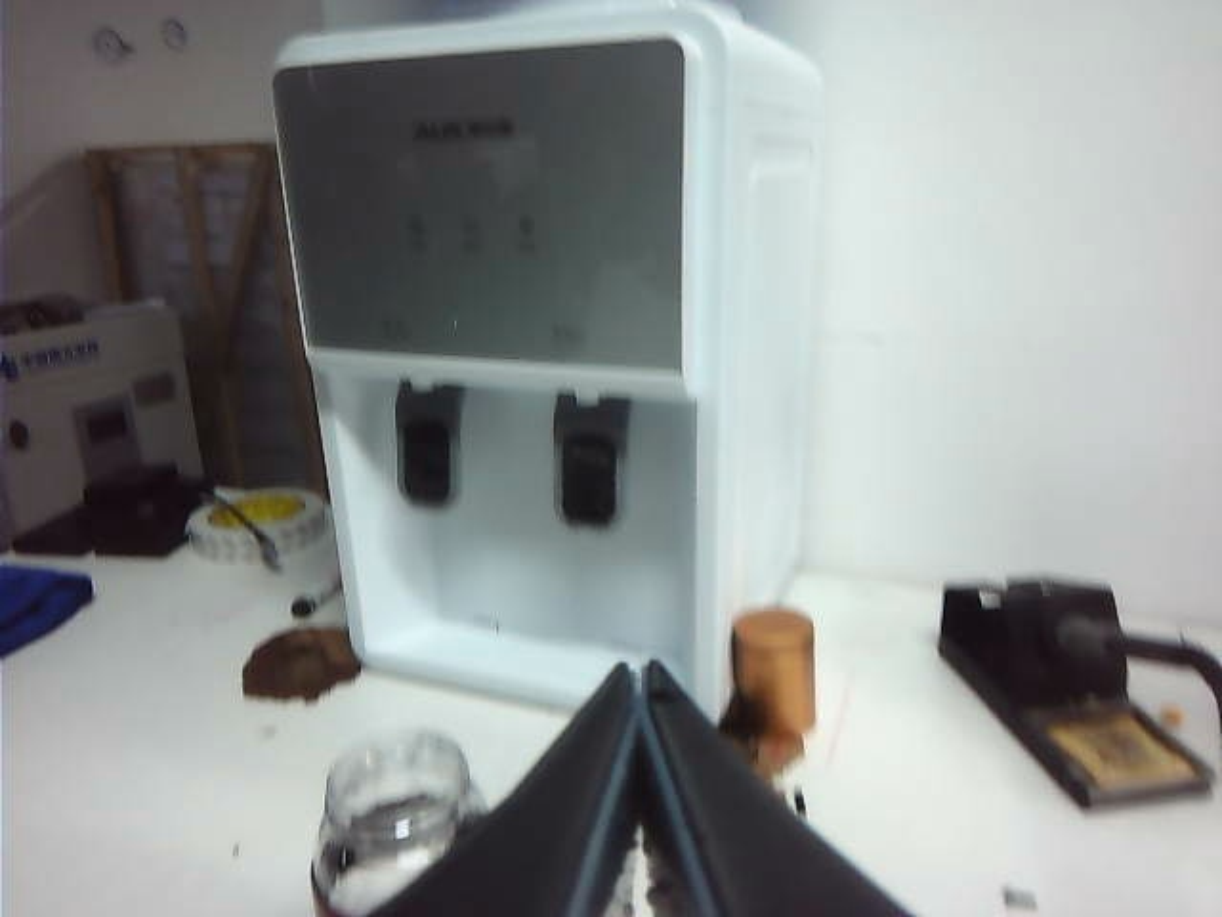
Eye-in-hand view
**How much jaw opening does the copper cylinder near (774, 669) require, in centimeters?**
4.5 cm

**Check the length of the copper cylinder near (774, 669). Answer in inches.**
2.8 in

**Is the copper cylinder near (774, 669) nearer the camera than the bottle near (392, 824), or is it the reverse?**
the bottle

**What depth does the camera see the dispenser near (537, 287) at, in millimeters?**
432 mm

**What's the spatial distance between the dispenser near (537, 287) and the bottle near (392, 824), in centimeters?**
25.6 cm

